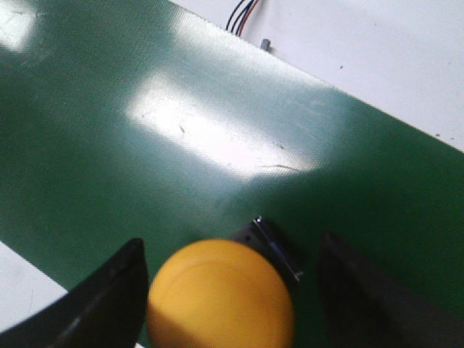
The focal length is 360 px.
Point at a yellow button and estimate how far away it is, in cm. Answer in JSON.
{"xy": [218, 296], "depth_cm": 9.0}
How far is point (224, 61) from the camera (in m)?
0.174
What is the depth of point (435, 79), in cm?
22.6
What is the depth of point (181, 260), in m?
0.099
